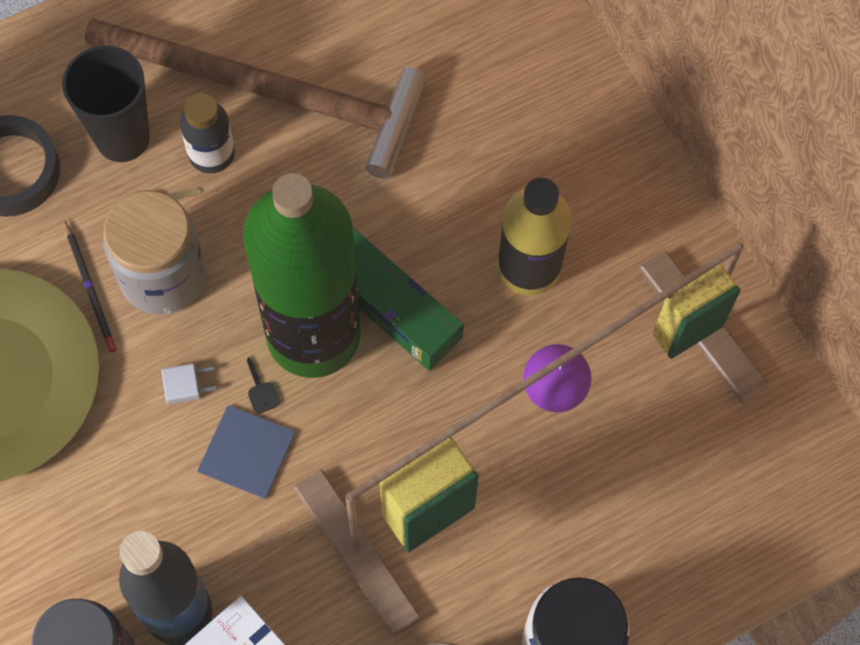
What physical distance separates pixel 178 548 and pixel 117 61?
0.48 m

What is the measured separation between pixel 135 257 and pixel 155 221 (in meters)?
0.04

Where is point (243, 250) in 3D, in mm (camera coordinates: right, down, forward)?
(-176, -68, 1636)

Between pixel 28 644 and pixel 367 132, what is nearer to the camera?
pixel 28 644

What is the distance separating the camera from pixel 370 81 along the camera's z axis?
170.1cm

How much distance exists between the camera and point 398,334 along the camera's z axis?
1581 millimetres

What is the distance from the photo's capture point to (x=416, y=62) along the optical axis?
1.71 m

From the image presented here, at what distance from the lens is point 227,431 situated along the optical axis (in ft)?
5.15

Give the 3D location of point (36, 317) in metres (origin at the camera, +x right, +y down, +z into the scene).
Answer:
(-0.363, -0.005, 1.601)

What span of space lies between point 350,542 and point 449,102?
0.45m

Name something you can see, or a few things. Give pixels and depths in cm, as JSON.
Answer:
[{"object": "cup", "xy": [109, 92], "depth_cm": 164.5}, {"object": "key", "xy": [261, 392], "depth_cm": 158.3}]

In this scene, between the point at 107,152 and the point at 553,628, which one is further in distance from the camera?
the point at 107,152

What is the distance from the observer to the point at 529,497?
1555 millimetres

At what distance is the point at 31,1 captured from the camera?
2.57m

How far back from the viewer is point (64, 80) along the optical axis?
5.151ft

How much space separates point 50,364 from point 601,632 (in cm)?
56.1

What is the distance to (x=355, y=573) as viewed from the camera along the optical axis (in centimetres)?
151.7
